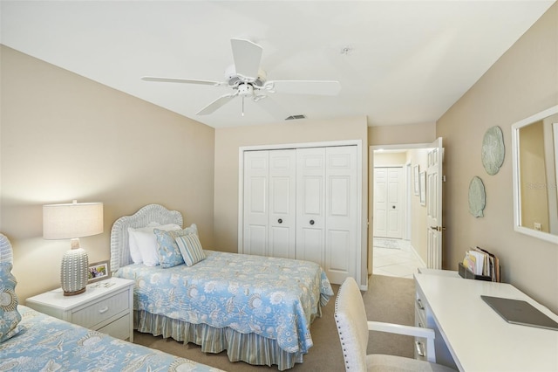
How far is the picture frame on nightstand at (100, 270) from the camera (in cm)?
225.4
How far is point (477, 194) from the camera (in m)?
2.289
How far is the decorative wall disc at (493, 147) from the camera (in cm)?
199.8
